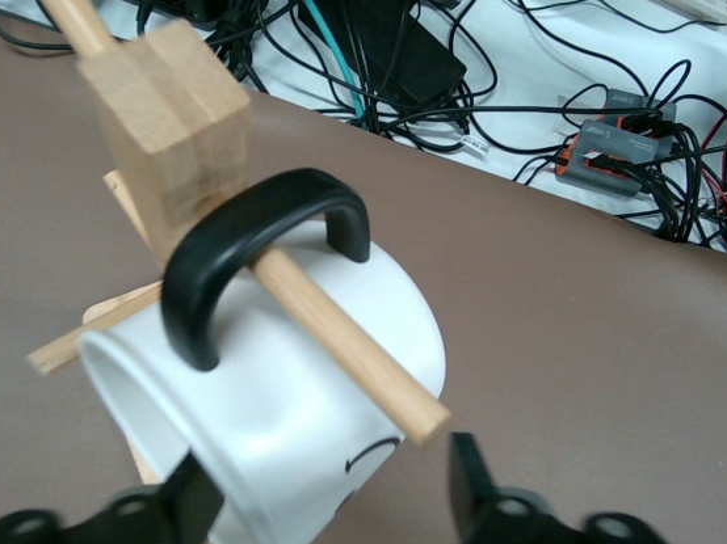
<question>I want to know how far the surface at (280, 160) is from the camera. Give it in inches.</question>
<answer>19.3 inches</answer>
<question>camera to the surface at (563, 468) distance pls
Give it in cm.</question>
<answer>45.3 centimetres</answer>
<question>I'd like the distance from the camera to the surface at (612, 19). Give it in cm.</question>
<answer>68.6 centimetres</answer>
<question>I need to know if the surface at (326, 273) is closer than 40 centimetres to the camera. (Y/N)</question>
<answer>Y</answer>
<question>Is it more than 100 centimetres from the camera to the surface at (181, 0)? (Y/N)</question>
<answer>N</answer>
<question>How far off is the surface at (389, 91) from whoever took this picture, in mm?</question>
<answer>538 millimetres</answer>
